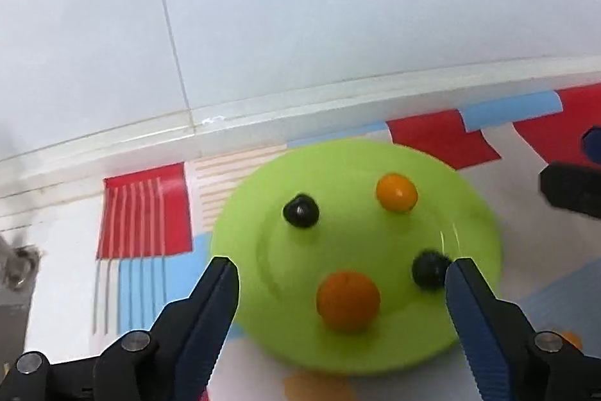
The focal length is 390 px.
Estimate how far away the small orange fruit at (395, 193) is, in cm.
31.4
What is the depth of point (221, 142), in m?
0.363
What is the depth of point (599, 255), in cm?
28.4
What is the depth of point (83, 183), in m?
0.337
